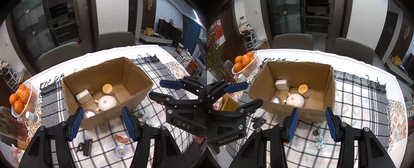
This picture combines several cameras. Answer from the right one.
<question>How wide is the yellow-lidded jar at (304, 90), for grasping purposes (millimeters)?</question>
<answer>Maybe 54 millimeters.</answer>
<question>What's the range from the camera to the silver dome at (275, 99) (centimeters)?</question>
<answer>I'd estimate 28.5 centimeters.</answer>
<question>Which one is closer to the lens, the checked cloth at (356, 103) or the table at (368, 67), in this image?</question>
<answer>The checked cloth is nearer.</answer>
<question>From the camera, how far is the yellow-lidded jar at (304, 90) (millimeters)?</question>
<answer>I'd say 299 millimeters.</answer>
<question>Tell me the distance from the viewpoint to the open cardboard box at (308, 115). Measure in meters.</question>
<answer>The open cardboard box at (308, 115) sits about 0.193 meters away.</answer>
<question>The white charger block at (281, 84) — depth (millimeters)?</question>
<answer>The depth is 315 millimeters.</answer>
